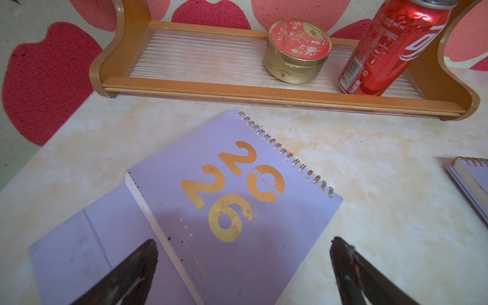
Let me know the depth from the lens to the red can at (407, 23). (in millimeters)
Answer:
173 millimeters.
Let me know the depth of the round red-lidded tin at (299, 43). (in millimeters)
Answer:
254 millimeters.
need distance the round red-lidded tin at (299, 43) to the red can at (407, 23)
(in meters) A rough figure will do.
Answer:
0.12 meters.
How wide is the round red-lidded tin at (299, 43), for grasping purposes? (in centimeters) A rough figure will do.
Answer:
9 centimeters.
